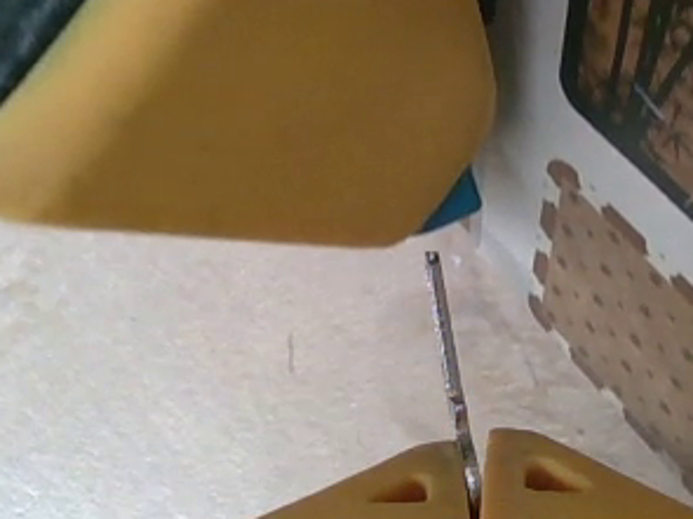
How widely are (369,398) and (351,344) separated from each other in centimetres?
1.1

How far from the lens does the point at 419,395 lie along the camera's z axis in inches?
6.89

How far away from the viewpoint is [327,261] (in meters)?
0.187

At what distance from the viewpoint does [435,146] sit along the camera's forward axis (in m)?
0.074

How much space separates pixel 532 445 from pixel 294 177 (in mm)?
43

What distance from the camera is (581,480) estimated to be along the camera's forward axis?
0.271 ft

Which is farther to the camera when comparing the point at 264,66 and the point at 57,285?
the point at 57,285

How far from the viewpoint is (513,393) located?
0.170 m

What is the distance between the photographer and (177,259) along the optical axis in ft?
0.643

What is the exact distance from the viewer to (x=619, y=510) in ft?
0.250

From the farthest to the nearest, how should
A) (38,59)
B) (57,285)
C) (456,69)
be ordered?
(57,285), (456,69), (38,59)

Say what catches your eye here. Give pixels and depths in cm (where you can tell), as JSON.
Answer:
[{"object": "padlock", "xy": [459, 200], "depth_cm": 8.1}, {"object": "key", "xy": [445, 346]}]

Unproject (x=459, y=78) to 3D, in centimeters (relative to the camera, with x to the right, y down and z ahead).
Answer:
(0.9, -1.4, 7.0)

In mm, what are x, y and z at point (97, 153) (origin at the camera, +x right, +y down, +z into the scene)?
(-13, -6, 52)

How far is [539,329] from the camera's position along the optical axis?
0.171 metres

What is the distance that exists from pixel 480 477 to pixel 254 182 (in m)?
0.038

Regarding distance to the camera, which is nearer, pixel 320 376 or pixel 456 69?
pixel 456 69
